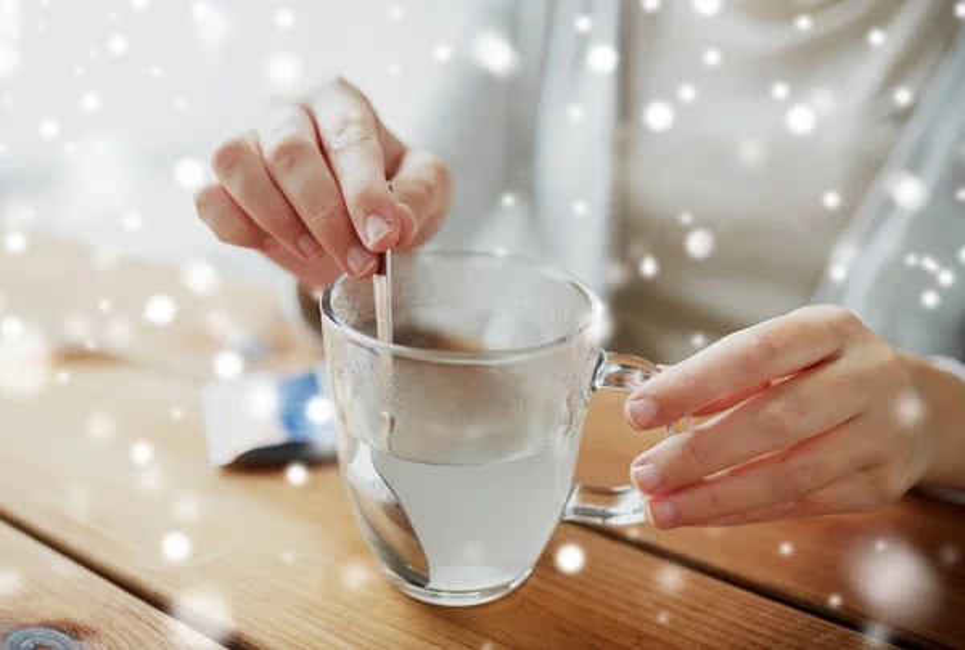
> gripper aperture needed for the cup handle seen at (x=621, y=496), in centimetres? Number only.
3.8
> How far off is the metal spoon seen at (x=367, y=472) from the cup handle seen at (x=621, y=496), in centimetres? Number only.
8.3
